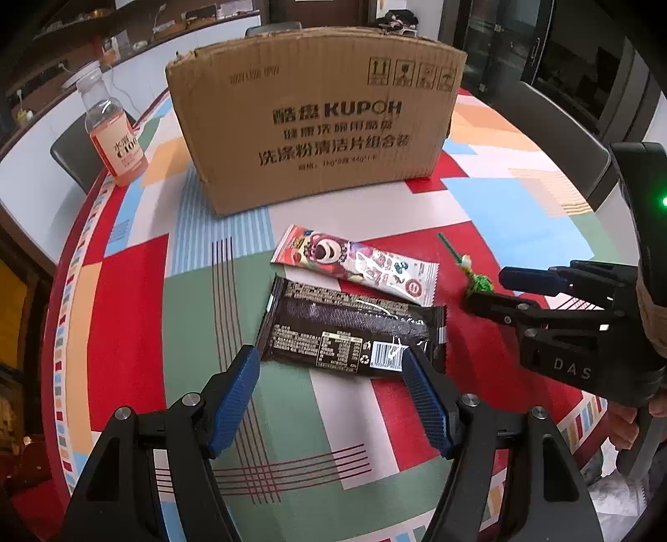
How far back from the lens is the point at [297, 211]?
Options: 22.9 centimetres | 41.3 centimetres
22.9 centimetres
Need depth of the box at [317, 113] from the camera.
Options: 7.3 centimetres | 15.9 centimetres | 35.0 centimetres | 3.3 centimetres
15.9 centimetres
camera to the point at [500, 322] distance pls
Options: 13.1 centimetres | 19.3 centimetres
13.1 centimetres
